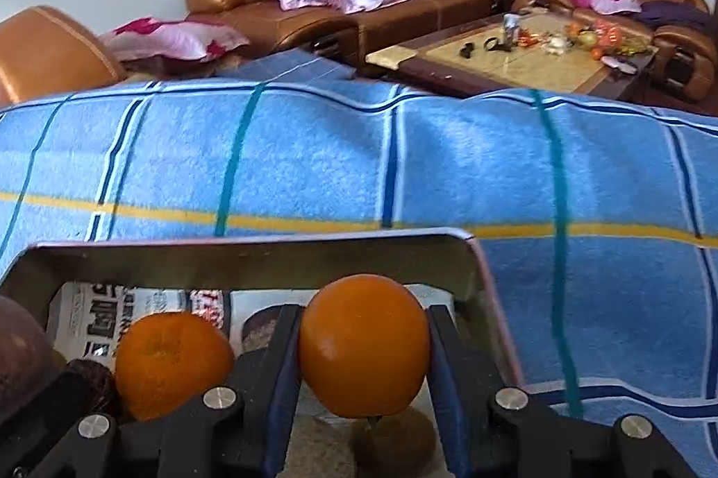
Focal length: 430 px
Measure the width of the orange near [364, 331] from the image. No need to be exact. Don't use digits.
three centimetres

Guess how far the orange near [364, 331] is from the lens. No need to be exact. Don't use digits.
ten centimetres

